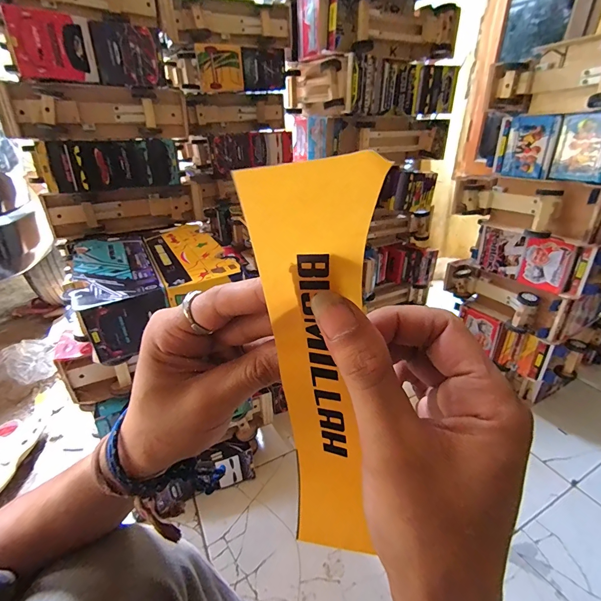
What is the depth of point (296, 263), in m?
0.121
